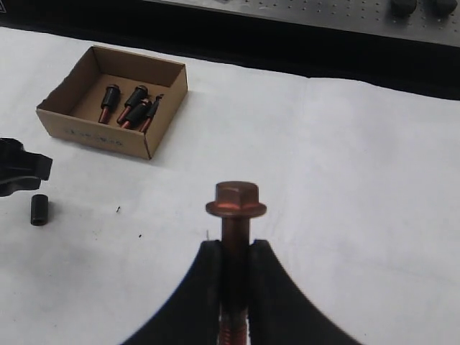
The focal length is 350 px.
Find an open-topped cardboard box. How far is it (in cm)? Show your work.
Location: (94, 132)
Endpoints: (57, 87), (176, 114)
Apparent span = sqrt((176 - 57)**2 + (114 - 87)**2) = 122 px
Actual span ~ 16.5 cm
Distance from the camera = focal length * actual span / apparent span = 350 * 16.5 / 122 = 47.3 cm
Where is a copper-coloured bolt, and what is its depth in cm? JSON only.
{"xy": [236, 200], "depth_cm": 10.1}
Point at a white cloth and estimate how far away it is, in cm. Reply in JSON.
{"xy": [345, 180], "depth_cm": 46.1}
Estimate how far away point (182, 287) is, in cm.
8.1
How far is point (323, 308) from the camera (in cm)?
36.6
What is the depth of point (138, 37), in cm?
67.5
